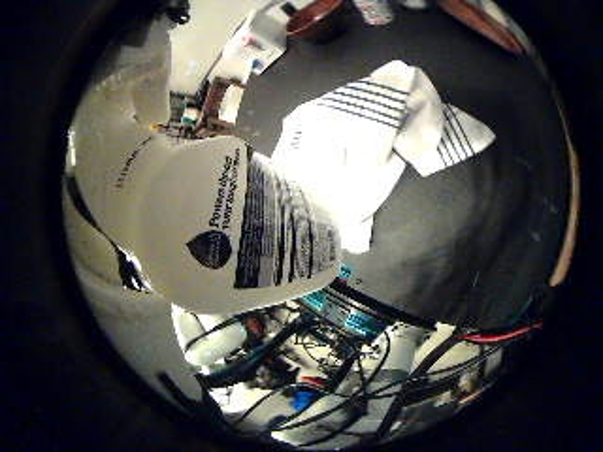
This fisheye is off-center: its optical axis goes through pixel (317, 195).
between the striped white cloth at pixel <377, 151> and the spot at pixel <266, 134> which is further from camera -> spot at pixel <266, 134>
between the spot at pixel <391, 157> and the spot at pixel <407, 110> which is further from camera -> spot at pixel <391, 157>
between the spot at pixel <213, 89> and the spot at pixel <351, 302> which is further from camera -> spot at pixel <213, 89>
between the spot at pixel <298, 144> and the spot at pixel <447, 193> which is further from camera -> spot at pixel <298, 144>
